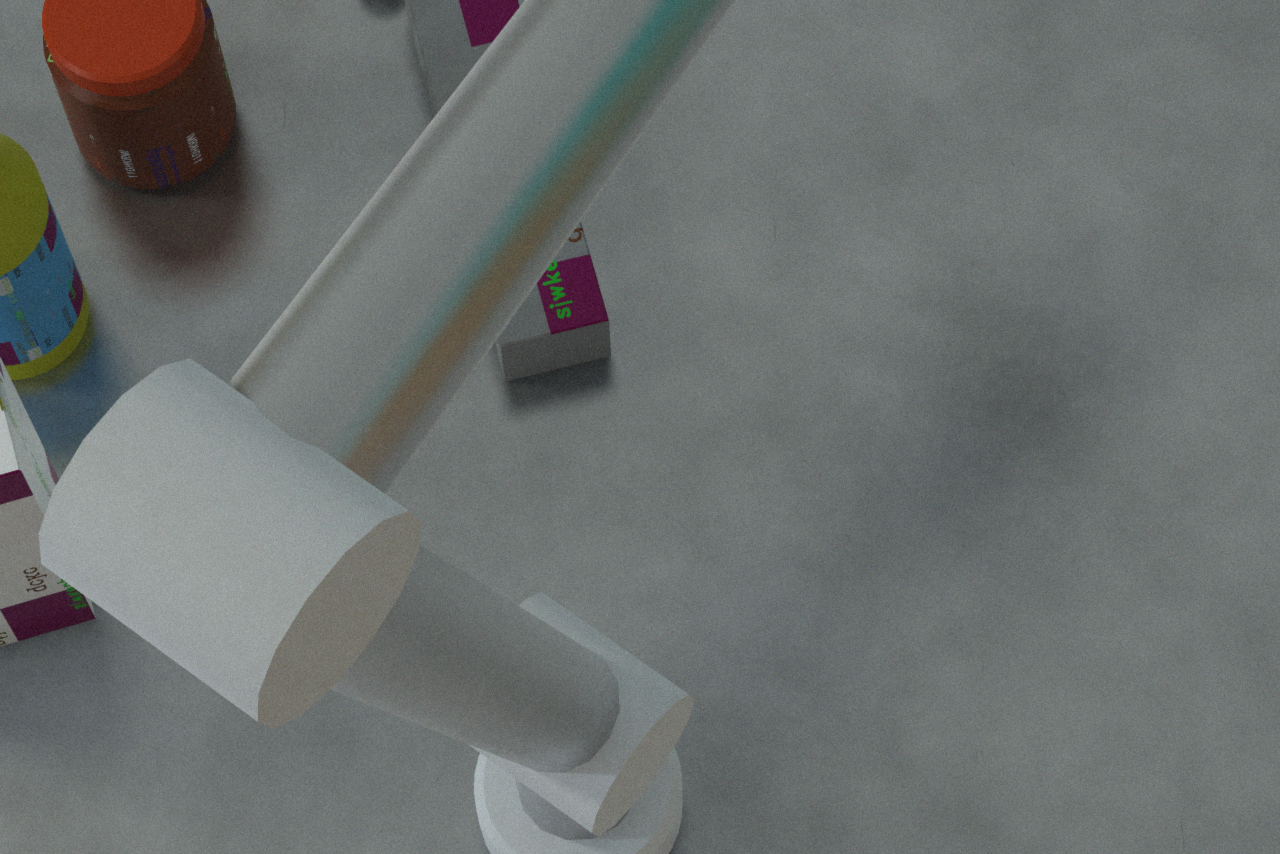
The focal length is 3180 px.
Question: Can you measure the jar at (141, 86) to the spot at (1173, 89)? Reply in plain English.
Answer: The jar at (141, 86) and the spot at (1173, 89) sit about 0.45 m from each other.

Question: How far off is the spot at (541, 198) from the spot at (310, 454)? Reply in plain English.
Answer: The distance separating the spot at (310, 454) and the spot at (541, 198) is roughly 0.11 m.

Question: Estimate the camera's range to the jar at (141, 86). Reply in plain English.
Answer: The scene depth at the jar at (141, 86) is 1.32 m.

Question: distance from the spot at (540, 187) to the spot at (18, 505)? Reply in plain English.
Answer: Measured point to point, the spot at (540, 187) and the spot at (18, 505) are 0.43 m apart.

Question: Can you measure the spot at (493, 371) to the spot at (39, 260)? Reply in plain English.
Answer: The direct distance between the spot at (493, 371) and the spot at (39, 260) works out to 0.20 m.

